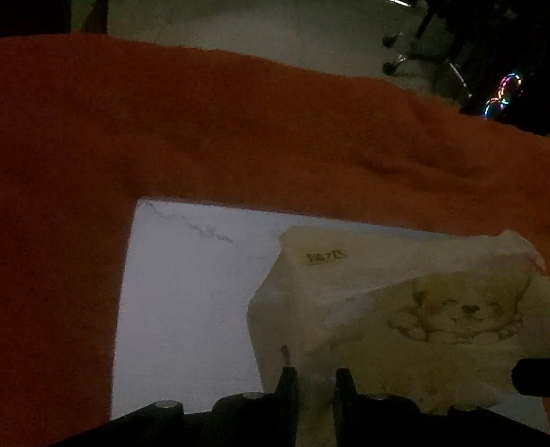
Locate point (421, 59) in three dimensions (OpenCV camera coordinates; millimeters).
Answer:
(664, -808, 1736)

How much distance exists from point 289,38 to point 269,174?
5.246 feet

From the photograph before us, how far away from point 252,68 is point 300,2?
1.98m

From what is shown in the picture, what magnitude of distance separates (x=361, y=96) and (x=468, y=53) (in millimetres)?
1475

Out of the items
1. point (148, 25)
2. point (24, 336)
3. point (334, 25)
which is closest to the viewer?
point (24, 336)

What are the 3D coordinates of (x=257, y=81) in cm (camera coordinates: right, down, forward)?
(-2.7, -19.2, 52.2)

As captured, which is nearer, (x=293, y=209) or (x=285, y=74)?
(x=293, y=209)

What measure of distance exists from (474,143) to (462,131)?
0.088 feet

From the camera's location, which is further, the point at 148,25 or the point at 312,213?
the point at 148,25

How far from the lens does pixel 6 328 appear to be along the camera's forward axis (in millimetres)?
255

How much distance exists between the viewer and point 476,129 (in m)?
0.60

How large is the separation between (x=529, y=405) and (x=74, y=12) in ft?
5.32

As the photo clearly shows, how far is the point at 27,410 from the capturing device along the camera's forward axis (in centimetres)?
22.3

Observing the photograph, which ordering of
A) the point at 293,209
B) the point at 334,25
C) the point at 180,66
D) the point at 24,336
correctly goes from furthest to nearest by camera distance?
the point at 334,25, the point at 180,66, the point at 293,209, the point at 24,336

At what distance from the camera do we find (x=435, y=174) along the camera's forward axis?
0.49 meters

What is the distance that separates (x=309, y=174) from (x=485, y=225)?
0.23 m

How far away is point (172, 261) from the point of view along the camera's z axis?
0.953 feet

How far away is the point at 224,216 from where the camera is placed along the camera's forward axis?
0.33m

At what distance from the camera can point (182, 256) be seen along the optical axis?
0.967 feet

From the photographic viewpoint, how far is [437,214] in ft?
1.45

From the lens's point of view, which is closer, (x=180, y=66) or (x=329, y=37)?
(x=180, y=66)

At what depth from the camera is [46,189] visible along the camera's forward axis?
1.129 ft

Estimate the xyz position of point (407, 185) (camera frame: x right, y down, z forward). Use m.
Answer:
(0.154, -0.048, 0.461)
